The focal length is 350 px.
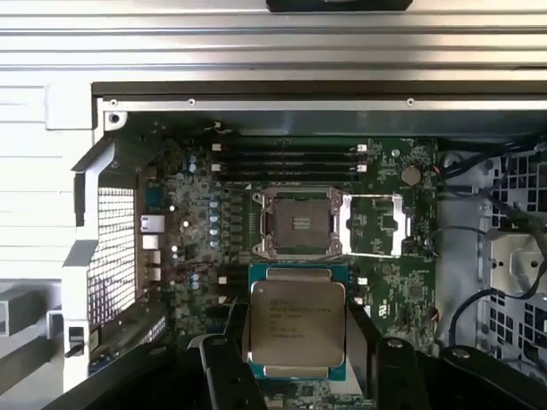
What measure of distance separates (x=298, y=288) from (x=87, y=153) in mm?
166

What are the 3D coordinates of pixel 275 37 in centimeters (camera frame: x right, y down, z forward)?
(0.2, -18.3, 38.7)

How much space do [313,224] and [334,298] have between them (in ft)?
0.70

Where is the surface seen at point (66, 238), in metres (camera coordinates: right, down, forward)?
(-0.237, 0.039, 0.399)

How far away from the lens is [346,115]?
0.810 feet

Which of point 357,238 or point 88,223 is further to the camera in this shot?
point 357,238

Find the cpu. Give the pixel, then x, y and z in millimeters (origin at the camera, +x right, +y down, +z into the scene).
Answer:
(297, 323), at (11, 54, 159)

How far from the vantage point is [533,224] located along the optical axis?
0.30 meters

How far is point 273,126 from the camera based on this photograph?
12.80 inches

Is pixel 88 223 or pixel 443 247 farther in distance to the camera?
pixel 443 247

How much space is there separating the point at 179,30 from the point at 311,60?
15.0 centimetres

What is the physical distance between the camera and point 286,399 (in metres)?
0.38

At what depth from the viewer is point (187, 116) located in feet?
0.95

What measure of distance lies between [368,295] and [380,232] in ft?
0.22

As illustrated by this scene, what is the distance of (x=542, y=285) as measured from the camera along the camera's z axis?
0.29 m

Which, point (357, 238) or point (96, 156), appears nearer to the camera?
point (96, 156)

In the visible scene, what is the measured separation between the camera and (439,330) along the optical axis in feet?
1.28

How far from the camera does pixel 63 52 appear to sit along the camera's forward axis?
39.4cm
